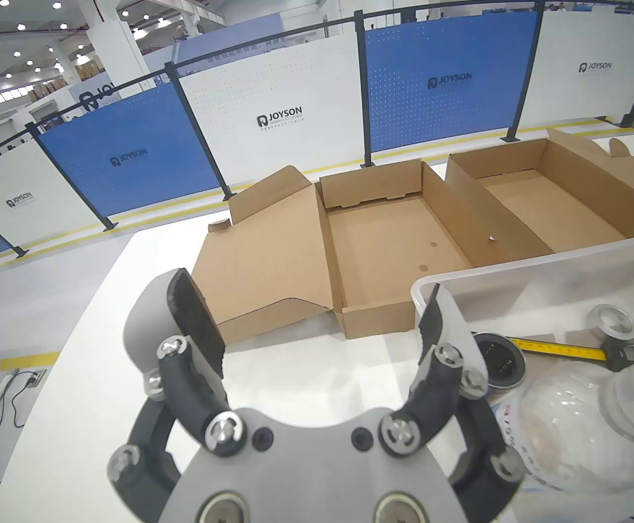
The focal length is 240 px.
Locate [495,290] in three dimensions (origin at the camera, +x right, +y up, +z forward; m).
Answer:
(0.196, -0.020, 0.247)

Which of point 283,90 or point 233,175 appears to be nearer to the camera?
point 283,90

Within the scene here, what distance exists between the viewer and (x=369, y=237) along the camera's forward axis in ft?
1.416

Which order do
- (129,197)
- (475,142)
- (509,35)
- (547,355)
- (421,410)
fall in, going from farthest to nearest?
1. (129,197)
2. (475,142)
3. (509,35)
4. (547,355)
5. (421,410)

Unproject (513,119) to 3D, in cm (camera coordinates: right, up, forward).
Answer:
(195.1, 148.8, 214.2)

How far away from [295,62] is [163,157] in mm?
1484

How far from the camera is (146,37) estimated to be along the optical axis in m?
2.165

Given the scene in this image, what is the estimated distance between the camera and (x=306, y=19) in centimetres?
201.2

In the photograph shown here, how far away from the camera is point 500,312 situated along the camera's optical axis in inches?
11.24

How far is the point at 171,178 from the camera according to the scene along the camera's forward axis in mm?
2385

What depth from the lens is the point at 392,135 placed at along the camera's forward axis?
2.251 meters

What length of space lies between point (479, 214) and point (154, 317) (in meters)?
0.480

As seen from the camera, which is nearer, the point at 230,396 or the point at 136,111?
the point at 230,396

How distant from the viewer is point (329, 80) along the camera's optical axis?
6.267ft

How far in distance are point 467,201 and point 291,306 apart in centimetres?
39.0

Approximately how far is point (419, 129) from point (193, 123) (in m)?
2.096

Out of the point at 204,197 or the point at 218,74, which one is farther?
the point at 204,197

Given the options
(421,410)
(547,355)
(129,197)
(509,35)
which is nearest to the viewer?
(421,410)

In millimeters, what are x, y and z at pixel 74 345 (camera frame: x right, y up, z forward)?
(-421, -129, 392)

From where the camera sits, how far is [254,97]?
1949mm

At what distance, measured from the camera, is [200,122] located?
204.6cm

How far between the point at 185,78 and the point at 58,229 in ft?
8.039

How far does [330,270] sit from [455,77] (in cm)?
258.5
